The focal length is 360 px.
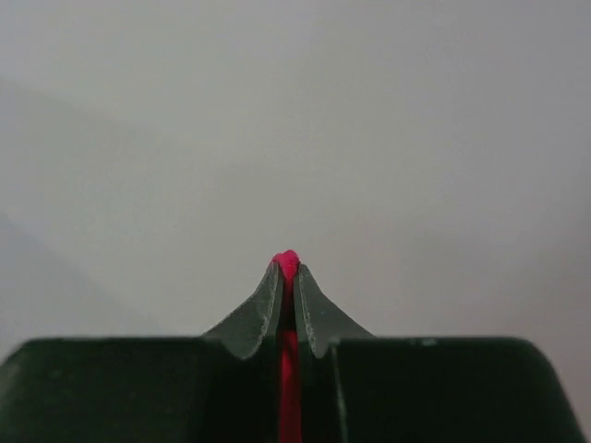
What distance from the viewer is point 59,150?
392 millimetres

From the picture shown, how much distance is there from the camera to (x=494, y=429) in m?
0.03

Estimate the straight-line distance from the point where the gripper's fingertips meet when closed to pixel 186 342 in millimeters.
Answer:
115

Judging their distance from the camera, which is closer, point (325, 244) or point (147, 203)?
point (325, 244)

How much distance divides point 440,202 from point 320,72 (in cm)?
14.1

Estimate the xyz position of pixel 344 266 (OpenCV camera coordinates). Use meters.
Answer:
(0.046, 0.040, 0.326)

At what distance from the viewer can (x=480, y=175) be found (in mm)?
273

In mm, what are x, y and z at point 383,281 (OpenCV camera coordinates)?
(79, 52, 318)

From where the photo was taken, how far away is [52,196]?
43.0 centimetres

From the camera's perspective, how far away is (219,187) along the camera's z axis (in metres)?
0.34

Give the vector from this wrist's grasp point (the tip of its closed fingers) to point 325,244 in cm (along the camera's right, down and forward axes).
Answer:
(3.1, -0.1, 17.8)

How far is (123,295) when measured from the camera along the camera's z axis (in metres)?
0.46

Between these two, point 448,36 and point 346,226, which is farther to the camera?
point 346,226

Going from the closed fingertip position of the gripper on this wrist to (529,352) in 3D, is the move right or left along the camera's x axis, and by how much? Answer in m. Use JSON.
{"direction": "right", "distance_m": 0.025}

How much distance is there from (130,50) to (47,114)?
126 mm

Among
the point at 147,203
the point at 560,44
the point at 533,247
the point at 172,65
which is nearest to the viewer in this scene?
the point at 560,44

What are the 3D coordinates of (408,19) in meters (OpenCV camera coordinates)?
(0.083, -0.146, 0.257)

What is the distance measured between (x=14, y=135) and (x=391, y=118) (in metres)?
0.41

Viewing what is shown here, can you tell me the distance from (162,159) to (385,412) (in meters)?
0.36

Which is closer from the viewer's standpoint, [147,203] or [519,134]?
[519,134]

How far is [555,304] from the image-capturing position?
27.5cm

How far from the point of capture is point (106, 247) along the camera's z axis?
0.43m

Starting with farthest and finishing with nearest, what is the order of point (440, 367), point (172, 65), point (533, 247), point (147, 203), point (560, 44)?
point (147, 203), point (172, 65), point (533, 247), point (560, 44), point (440, 367)

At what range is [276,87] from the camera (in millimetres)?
303

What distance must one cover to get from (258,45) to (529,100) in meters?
0.21

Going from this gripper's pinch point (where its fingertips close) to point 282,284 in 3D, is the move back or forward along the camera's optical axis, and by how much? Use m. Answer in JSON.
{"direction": "back", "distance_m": 0.029}

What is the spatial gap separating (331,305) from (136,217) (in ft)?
1.14
